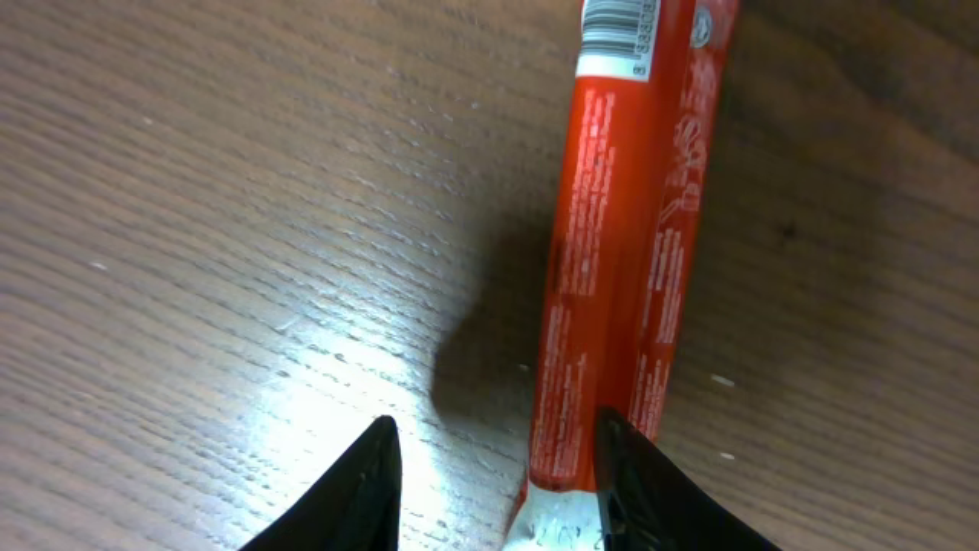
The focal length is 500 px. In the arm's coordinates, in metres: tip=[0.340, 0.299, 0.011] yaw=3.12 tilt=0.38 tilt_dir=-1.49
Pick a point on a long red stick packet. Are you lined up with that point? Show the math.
Long red stick packet: at (653, 40)
Going straight down, the gripper lands at: (488, 419)
Error right in the picture ≈ 0.031 m
Error up in the picture ≈ 0.080 m
Picture right, in the arm's axes = (cos(yaw), sin(yaw)) = (cos(3.12), sin(3.12)) = (-1.000, 0.022)
Picture up, in the arm's axes = (-sin(yaw), cos(yaw)) = (-0.022, -1.000)
Move = error right × picture right + error up × picture up = 0.031 × (-1.000, 0.022) + 0.080 × (-0.022, -1.000) = (-0.033, -0.079) m
Target = tip + move = (0.340, 0.299) + (-0.033, -0.079) = (0.307, 0.220) m
Distance to move = √((-0.033)² + (-0.079)²) = 0.086 m
Lined up (within 0.02 m)? 0.086 ≥ 0.02, so no
